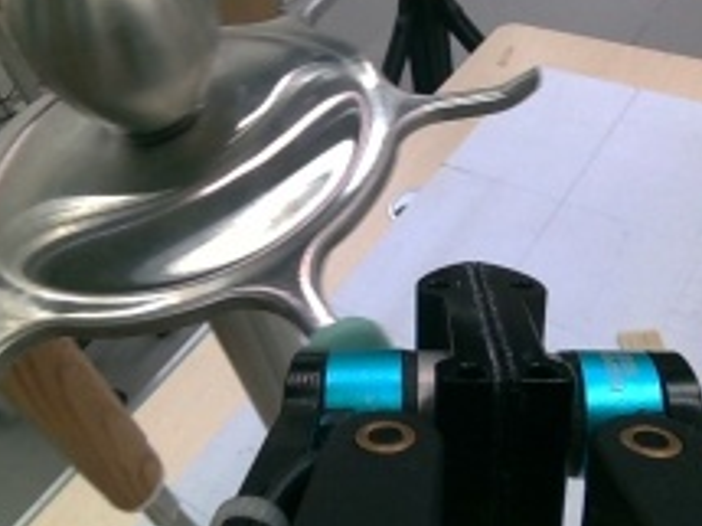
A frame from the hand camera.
1. How much distance lies between the spot at (302, 178) and the spot at (364, 63), point to point, in centimeters? Tell me briefly.
About 3 centimeters, straight-line.
2. How much distance lies between the spot at (217, 491) and the spot at (409, 367), point to point, in centimeters? Tell me briefly.
About 47 centimeters, straight-line.
3. How much distance lies between the spot at (364, 292) and the spot at (279, 197), point to point, in centimeters? Tell me briefly.
About 50 centimeters, straight-line.
4. Compared with the spot at (409, 367), is the spot at (279, 197) farther from the camera? Reply YES or NO.
YES
